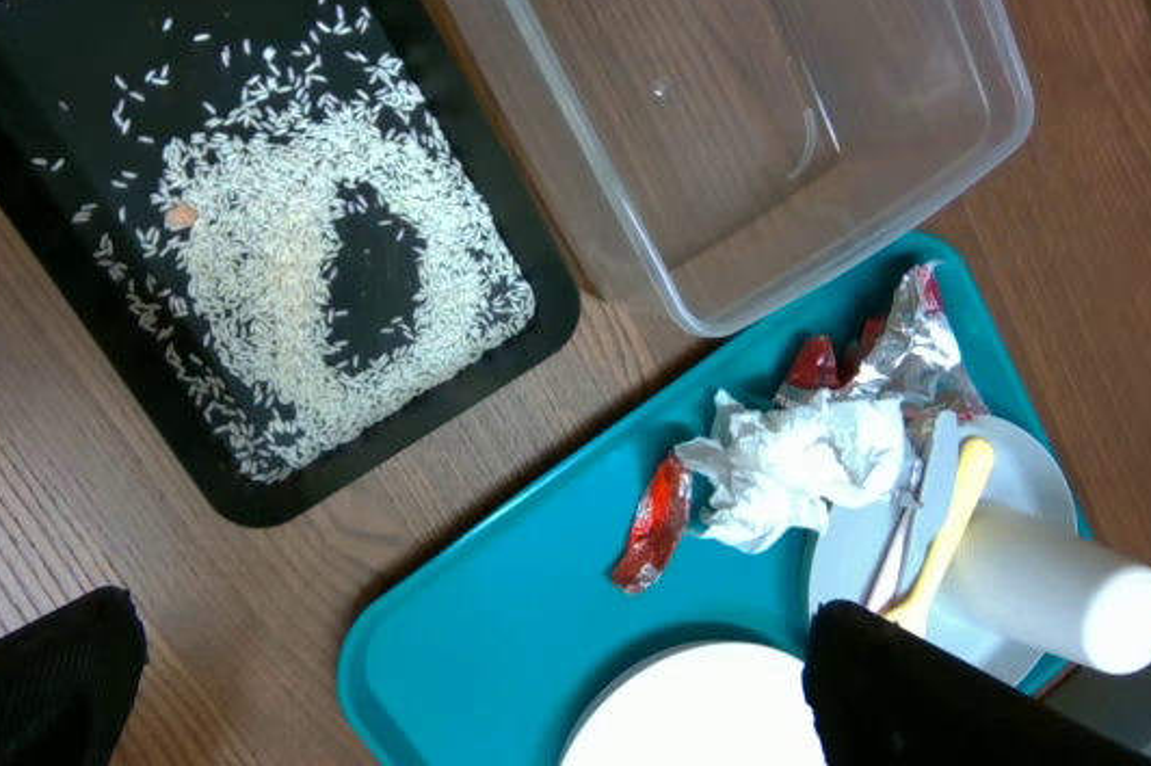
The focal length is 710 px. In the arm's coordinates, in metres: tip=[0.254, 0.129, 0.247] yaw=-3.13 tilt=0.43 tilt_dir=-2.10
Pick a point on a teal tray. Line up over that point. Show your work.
Teal tray: pixel (490, 645)
Spot straight below the gripper: (353, 398)
Error right in the image ~ 0.069 m
Error up in the image ~ -0.133 m
Image right, in the arm's axes = (cos(yaw), sin(yaw)) = (cos(-3.13), sin(-3.13)) = (-1.000, -0.012)
Image up, in the arm's axes = (-sin(yaw), cos(yaw)) = (0.012, -1.000)
Move = error right * image right + error up * image up = 0.069 * (-1.000, -0.012) + (-0.133) * (0.012, -1.000) = (-0.071, 0.132) m
Goal = tip + move = (0.254, 0.129) + (-0.071, 0.132) = (0.183, 0.261) m
Distance to move = sqrt((-0.071)**2 + 0.132**2) = 0.150 m
Already lined up (within 0.02 m)? 0.150 >= 0.02, so no
